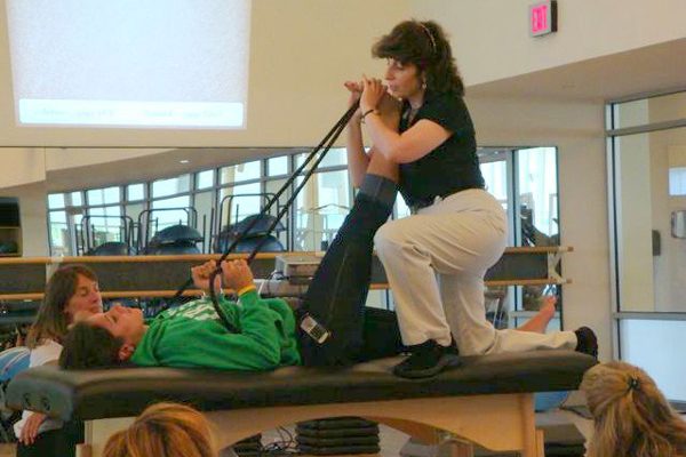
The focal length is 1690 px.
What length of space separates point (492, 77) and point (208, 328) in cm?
647

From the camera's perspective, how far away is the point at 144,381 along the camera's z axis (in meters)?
3.83

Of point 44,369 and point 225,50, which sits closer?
point 44,369

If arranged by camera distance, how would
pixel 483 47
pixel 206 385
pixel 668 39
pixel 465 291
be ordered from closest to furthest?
pixel 206 385 → pixel 465 291 → pixel 668 39 → pixel 483 47

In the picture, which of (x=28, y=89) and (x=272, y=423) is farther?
(x=28, y=89)

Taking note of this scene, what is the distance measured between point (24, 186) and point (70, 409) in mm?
6809

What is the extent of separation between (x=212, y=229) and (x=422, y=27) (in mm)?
7172

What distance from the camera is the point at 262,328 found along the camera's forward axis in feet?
13.6

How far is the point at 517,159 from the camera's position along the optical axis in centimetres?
1181

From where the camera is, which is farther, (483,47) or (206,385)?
(483,47)

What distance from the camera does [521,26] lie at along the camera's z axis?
10069 millimetres

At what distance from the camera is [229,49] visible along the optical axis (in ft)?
34.6

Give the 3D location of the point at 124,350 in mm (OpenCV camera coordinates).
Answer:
(-554, 308, 4290)

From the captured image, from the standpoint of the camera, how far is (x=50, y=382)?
12.8 feet

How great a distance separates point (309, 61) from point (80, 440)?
6.24 m

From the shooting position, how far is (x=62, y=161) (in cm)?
1035

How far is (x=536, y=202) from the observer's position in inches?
464

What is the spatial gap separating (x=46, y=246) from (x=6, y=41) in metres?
1.32

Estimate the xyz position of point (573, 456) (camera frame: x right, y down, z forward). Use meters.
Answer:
(0.87, 0.87, 6.43)

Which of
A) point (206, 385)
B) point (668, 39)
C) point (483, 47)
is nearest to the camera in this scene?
point (206, 385)

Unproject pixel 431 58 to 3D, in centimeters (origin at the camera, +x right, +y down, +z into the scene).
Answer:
(23, -44, 442)

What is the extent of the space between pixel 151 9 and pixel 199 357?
643 centimetres

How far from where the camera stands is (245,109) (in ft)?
34.9
